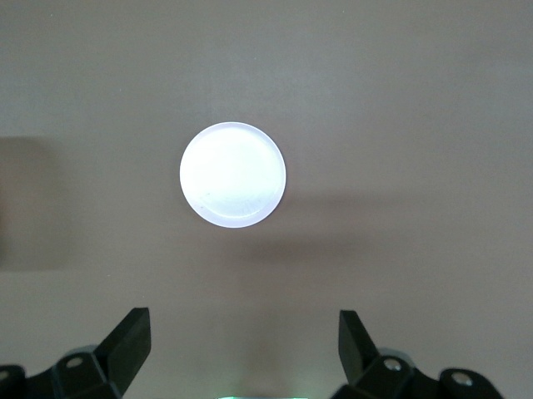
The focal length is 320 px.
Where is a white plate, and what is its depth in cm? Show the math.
Pixel: (233, 174)
Edge pixels: (179, 175), (286, 175)
Size in pixels = 286 - 179 = 107 px
Physical size ~ 18.7 cm
Distance from the camera = focal length * physical size / size in pixels = 320 * 18.7 / 107 = 55.9 cm
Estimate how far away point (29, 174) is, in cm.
59.2
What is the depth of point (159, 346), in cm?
64.3
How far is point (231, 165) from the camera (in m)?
0.566
